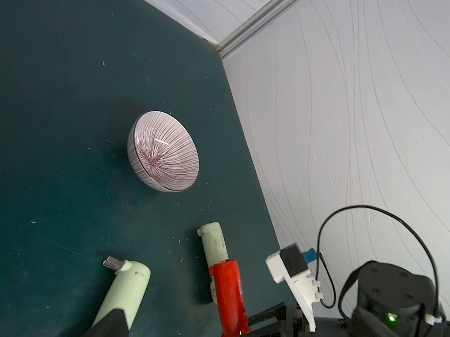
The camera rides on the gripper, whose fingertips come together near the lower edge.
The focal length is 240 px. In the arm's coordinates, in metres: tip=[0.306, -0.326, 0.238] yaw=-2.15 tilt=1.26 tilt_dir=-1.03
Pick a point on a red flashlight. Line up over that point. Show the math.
Red flashlight: pixel (230, 307)
Going straight down, the gripper lands at: (34, 335)
Error right in the picture ≈ 0.183 m
Error up in the picture ≈ 0.033 m
Picture right, in the arm's axes = (cos(yaw), sin(yaw)) = (cos(-2.15), sin(-2.15)) = (-0.547, -0.837)
Picture up, in the arm's axes = (-sin(yaw), cos(yaw)) = (0.837, -0.547)
Move = error right · picture right + error up · picture up = 0.183 · (-0.547, -0.837) + 0.033 · (0.837, -0.547) = (-0.072, -0.171) m
Goal = tip + move = (0.306, -0.326) + (-0.072, -0.171) = (0.234, -0.497) m
Distance to move = √((-0.072)² + (-0.171)²) = 0.186 m
Lined up before the move (within 0.02 m)? 0.186 ≥ 0.02, so no
